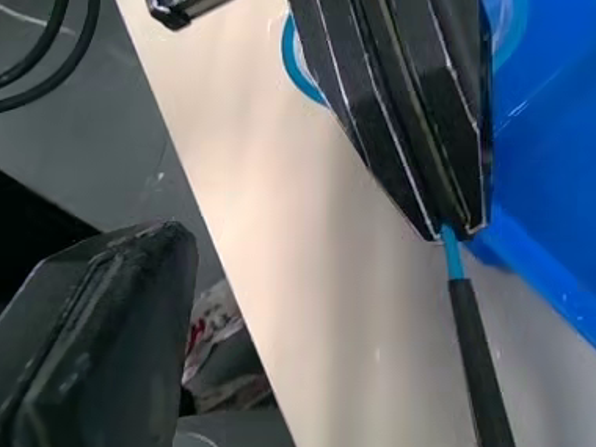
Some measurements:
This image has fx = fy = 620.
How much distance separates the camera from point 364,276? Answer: 11.9in
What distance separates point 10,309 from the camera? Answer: 2.7in
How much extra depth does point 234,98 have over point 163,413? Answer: 14.2in
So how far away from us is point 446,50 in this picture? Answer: 4.3in
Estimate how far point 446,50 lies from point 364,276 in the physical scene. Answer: 8.0in
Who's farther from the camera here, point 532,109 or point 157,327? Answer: point 532,109
